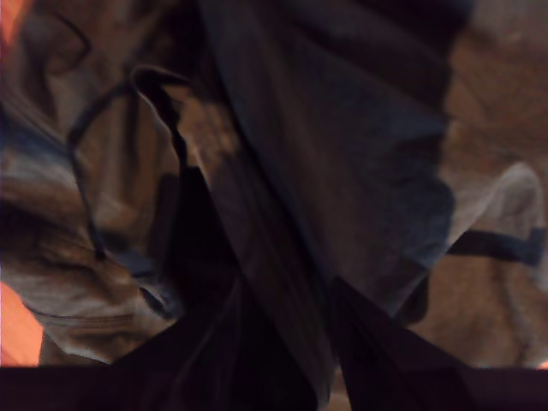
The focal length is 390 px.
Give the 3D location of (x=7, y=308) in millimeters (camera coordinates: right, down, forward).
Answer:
(-140, 53, 201)

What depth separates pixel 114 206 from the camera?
15.6cm

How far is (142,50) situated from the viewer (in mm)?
147

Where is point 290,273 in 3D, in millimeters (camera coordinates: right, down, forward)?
(4, 27, 153)

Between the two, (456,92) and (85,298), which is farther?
(85,298)

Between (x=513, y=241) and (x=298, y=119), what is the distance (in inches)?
3.81

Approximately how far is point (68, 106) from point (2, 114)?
28 mm

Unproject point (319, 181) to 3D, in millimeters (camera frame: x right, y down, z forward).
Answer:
(16, -9, 151)

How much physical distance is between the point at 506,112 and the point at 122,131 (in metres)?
0.15

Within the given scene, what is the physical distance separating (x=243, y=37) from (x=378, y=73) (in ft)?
0.17

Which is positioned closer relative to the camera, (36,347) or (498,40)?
(498,40)

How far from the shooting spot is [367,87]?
0.15 metres

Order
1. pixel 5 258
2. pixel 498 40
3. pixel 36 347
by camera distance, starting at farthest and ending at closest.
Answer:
pixel 36 347, pixel 5 258, pixel 498 40

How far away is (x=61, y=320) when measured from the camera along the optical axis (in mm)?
175

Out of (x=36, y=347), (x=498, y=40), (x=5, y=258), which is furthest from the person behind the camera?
(x=36, y=347)

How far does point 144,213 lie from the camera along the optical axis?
157 millimetres

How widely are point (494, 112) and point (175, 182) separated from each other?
4.91 inches

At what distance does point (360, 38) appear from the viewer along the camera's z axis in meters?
0.14

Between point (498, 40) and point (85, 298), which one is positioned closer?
point (498, 40)

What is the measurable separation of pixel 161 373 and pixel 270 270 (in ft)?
0.28

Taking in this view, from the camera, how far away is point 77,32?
5.93 inches

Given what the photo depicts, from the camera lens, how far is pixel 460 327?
16.2 cm

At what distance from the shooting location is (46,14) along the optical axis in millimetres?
151
